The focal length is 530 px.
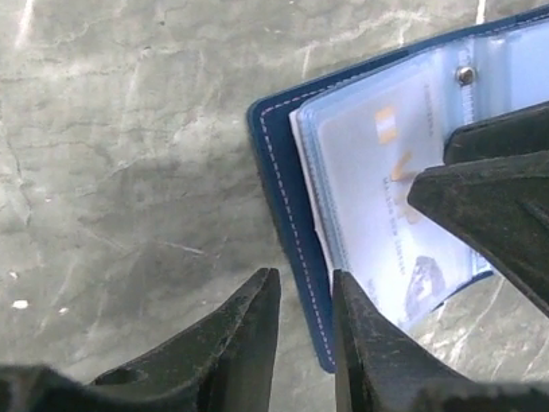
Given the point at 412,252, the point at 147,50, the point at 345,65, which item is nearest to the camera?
the point at 147,50

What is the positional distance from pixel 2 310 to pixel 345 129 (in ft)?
0.355

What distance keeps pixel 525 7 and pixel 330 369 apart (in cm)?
15.3

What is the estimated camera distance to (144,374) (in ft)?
0.257

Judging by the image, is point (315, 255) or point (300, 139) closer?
point (300, 139)

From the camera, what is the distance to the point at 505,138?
17.1 cm

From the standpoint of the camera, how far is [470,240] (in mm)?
153

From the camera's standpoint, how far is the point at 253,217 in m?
0.169

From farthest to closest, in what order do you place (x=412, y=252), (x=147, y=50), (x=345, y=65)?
(x=412, y=252)
(x=345, y=65)
(x=147, y=50)

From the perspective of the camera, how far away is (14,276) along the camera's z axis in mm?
147

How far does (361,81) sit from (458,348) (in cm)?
13.4

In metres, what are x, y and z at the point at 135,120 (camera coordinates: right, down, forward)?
(-0.037, -0.023, 0.146)

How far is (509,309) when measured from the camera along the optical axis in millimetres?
234

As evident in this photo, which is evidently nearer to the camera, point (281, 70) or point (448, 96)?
point (281, 70)

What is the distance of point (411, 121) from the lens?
17.2cm

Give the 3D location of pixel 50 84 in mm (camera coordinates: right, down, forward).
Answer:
(-55, -30, 136)

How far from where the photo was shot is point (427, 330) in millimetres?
217

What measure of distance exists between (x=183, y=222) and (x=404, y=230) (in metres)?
0.076

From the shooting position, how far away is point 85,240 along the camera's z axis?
0.496 feet

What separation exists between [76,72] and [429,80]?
10.8 centimetres

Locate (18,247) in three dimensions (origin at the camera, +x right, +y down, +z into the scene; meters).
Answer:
(-0.067, 0.011, 0.145)

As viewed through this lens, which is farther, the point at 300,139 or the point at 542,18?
the point at 542,18

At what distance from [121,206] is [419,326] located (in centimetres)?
13.0
